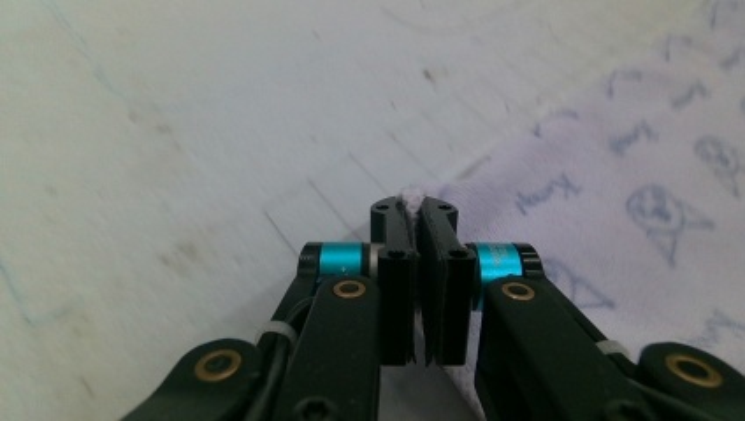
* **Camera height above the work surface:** 11 centimeters
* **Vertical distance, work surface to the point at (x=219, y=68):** 0 centimeters
